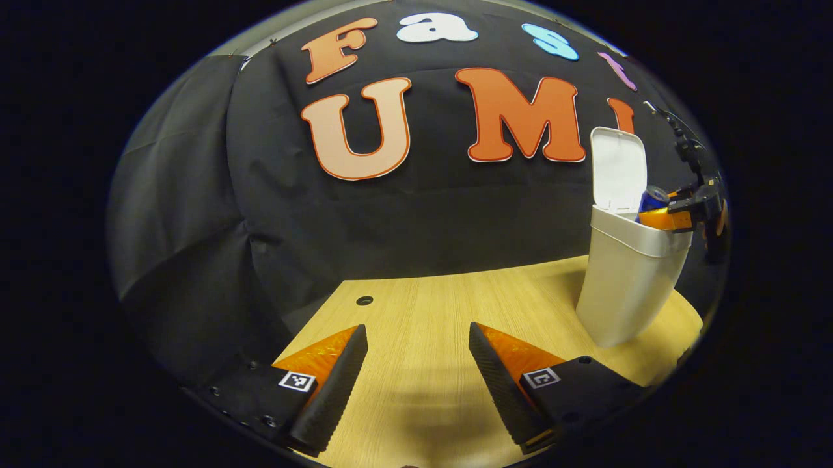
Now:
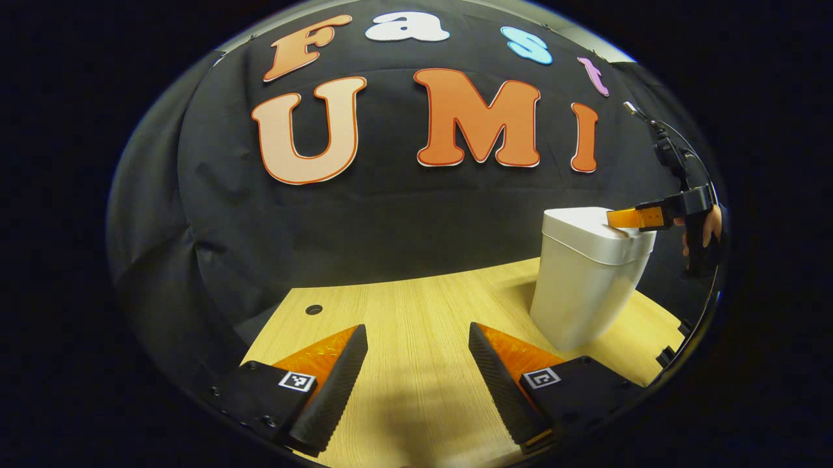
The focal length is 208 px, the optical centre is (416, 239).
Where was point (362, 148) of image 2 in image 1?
[414, 145]
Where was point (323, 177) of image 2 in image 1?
[378, 173]
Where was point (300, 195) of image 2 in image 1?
[354, 191]
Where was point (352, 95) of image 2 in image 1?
[399, 95]
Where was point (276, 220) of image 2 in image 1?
[332, 214]
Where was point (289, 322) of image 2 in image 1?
[338, 312]
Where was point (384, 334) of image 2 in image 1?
[432, 326]
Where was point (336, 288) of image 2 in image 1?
[388, 280]
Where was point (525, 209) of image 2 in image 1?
[574, 203]
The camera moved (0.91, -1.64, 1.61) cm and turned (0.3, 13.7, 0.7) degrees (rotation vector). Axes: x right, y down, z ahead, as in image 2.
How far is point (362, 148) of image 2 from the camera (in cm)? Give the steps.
In image 1: (414, 145)
Lens distortion: too large to triangulate
Depth by eye ≈ 41.5 cm
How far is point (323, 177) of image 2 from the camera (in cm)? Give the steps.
In image 1: (378, 173)
Lens distortion: too large to triangulate
Depth by eye ≈ 42.4 cm
